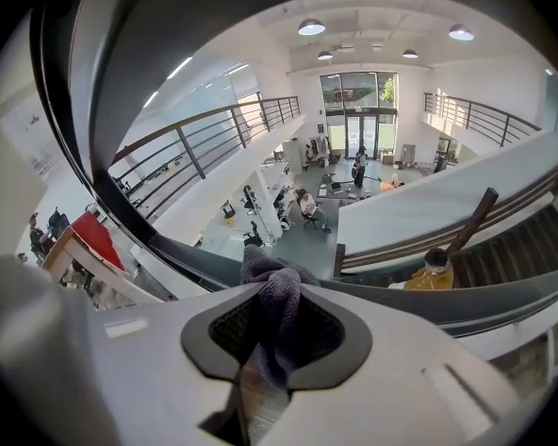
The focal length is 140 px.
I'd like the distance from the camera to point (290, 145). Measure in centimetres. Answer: ~670.1 centimetres
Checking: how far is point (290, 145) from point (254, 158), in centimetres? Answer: ~492.2 centimetres
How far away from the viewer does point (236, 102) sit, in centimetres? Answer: ~369.0 centimetres
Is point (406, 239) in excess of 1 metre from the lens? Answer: yes
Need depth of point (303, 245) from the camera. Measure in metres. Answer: ~4.059 metres
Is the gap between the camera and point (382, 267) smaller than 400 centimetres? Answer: yes
